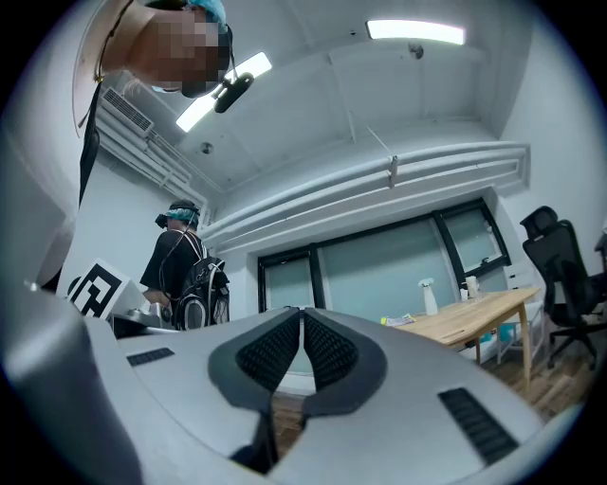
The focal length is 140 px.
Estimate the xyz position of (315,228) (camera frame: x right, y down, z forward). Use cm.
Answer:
(12.2, -12.7, 168.3)

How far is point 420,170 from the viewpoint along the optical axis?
1.092 metres

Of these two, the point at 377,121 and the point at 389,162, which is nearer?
the point at 389,162

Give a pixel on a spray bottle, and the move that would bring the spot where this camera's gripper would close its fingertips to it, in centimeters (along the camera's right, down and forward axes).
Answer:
[430,295], offset (98.9, 38.6, 76.2)

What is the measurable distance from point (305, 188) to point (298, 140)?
126.6 cm

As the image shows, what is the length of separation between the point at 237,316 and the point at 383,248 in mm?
2049

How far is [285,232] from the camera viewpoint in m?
1.827

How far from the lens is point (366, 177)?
4.115 ft

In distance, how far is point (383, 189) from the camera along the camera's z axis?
138.0 cm

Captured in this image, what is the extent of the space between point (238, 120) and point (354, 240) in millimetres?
2318

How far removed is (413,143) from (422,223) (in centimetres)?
110.3

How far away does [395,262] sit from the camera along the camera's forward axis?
1.497m

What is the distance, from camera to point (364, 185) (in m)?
1.275

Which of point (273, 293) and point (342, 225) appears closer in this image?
point (342, 225)

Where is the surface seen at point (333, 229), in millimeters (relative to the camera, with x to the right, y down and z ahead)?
(323, -111, 1608)

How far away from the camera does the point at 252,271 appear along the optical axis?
6.442ft

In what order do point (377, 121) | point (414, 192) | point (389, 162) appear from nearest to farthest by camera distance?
point (389, 162) → point (414, 192) → point (377, 121)

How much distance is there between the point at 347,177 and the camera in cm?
116.2
